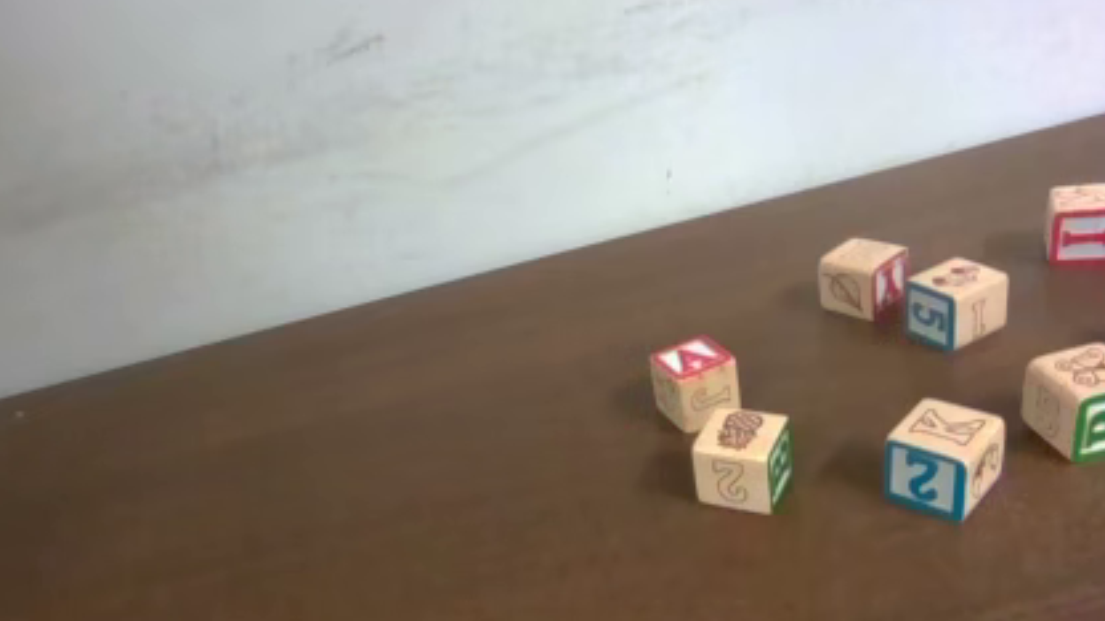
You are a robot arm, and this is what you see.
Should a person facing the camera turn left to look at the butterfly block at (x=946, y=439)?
yes
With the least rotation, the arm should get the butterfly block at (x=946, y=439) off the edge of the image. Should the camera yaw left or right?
left
